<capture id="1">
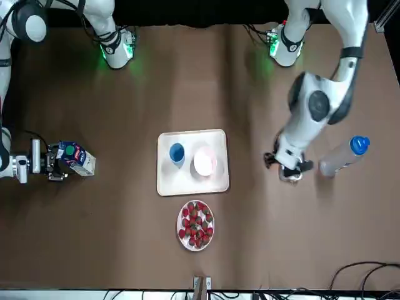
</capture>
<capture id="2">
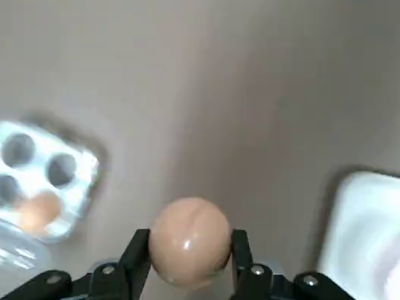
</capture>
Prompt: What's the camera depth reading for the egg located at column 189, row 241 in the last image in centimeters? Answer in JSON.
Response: {"answer_cm": 13.0}

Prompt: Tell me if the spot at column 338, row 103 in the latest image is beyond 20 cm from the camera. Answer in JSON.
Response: {"answer": true}

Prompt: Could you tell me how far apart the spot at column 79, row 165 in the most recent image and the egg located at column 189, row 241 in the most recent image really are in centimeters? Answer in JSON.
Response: {"answer_cm": 21.2}

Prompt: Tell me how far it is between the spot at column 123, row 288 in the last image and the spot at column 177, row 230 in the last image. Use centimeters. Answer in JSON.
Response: {"answer_cm": 3.6}

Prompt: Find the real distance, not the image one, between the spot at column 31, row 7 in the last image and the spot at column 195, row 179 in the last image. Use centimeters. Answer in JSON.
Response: {"answer_cm": 25.5}

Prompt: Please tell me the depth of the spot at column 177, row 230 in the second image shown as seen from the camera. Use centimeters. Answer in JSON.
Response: {"answer_cm": 13.4}

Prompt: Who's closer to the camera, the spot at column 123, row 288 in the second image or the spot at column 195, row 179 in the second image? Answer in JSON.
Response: {"answer": "spot at column 123, row 288 in the second image"}

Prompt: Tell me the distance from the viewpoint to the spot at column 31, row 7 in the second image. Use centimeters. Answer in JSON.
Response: {"answer_cm": 31.4}

